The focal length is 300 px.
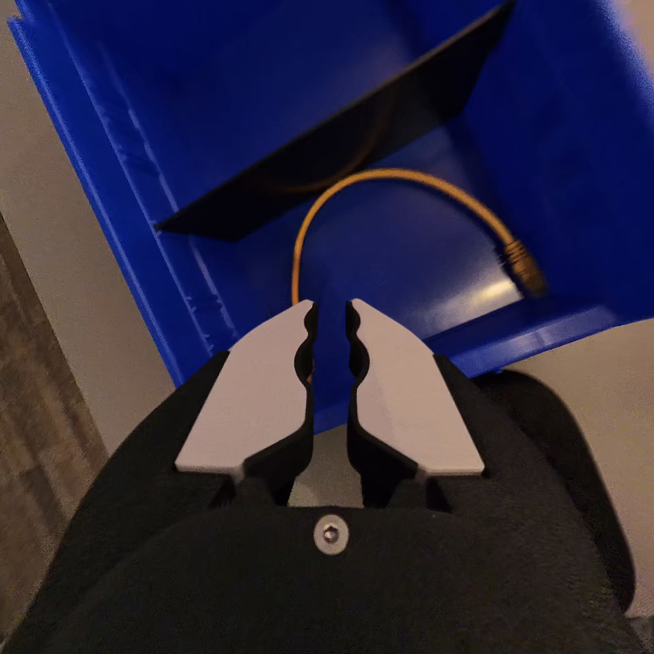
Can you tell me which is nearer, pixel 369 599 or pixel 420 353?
pixel 369 599

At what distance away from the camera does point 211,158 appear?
23.7 centimetres

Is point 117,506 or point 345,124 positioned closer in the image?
point 117,506

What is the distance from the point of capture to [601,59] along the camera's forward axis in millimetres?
100

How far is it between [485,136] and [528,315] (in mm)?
112

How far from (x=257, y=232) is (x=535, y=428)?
23.6 centimetres

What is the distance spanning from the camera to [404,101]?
0.501ft

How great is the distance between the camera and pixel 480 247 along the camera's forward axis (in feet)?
0.649

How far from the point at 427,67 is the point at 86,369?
0.355 m

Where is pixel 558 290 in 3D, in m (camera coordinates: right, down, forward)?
(0.139, -0.022, 0.176)

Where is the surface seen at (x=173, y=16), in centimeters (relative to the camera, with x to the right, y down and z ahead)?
(-9.8, -20.2, 19.6)

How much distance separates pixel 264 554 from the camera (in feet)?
0.156

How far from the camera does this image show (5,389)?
140.6 cm

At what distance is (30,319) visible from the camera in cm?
131.5

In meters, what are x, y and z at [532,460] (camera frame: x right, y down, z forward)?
(0.045, 0.029, 0.065)

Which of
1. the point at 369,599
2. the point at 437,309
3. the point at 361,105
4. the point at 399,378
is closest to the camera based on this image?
the point at 369,599

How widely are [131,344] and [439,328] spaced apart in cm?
26.5

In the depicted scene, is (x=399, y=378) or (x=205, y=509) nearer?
(x=205, y=509)

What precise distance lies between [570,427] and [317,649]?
0.701 ft

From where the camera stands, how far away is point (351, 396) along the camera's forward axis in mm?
80

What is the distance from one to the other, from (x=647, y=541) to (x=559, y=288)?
0.605 feet

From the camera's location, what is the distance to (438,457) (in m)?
0.066

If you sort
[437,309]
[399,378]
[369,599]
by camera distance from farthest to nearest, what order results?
[437,309] → [399,378] → [369,599]
